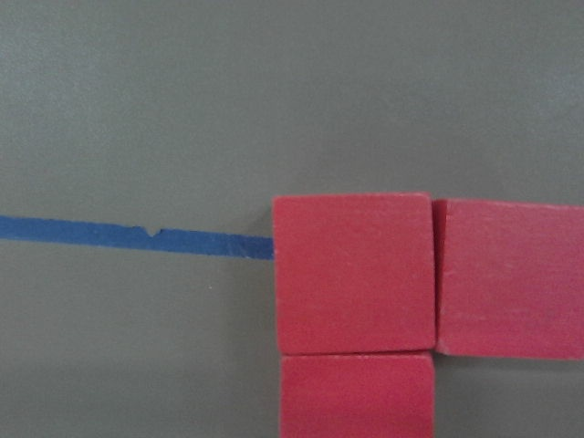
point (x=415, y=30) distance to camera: 18.4 centimeters
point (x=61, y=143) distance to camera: 18.0 centimeters
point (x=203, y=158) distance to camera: 18.2 centimeters
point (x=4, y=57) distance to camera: 18.0 centimeters
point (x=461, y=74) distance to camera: 18.4 centimeters
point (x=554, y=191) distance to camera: 18.4 centimeters
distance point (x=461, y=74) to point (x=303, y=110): 7.0 centimeters
